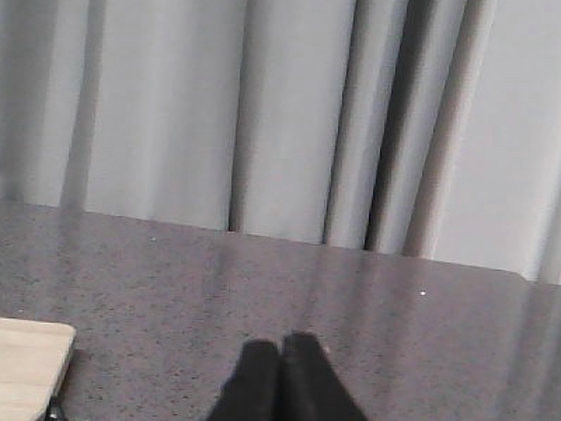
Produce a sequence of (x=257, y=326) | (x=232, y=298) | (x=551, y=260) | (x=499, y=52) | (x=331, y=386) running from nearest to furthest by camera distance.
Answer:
(x=331, y=386) < (x=257, y=326) < (x=232, y=298) < (x=499, y=52) < (x=551, y=260)

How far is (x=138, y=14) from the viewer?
742mm

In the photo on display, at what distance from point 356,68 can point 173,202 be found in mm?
253

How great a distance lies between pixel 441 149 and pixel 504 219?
115 millimetres

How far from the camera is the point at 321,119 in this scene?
29.60 inches

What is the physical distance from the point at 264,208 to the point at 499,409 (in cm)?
38.1

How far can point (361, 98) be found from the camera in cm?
75.2

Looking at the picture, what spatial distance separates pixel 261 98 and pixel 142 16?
0.155 metres

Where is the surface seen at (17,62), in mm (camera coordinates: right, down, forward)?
(-278, -157, 731)

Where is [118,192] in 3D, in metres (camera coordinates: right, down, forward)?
(-0.184, -0.020, 0.783)

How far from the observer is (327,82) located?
2.423 ft

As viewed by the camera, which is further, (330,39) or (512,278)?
(512,278)

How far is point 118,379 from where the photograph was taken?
17.01 inches

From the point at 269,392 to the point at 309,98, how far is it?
67.1 cm

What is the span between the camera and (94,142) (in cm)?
78.0

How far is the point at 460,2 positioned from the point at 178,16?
301 millimetres

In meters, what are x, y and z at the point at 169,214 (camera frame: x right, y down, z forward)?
(-0.126, 0.004, 0.776)

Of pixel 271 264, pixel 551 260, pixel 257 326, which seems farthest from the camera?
pixel 551 260

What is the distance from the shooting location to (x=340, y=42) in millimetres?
726

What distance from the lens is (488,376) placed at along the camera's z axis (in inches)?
20.91

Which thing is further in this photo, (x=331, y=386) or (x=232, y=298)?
(x=232, y=298)

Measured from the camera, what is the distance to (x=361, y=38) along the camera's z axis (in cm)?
73.6

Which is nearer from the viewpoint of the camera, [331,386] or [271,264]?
[331,386]
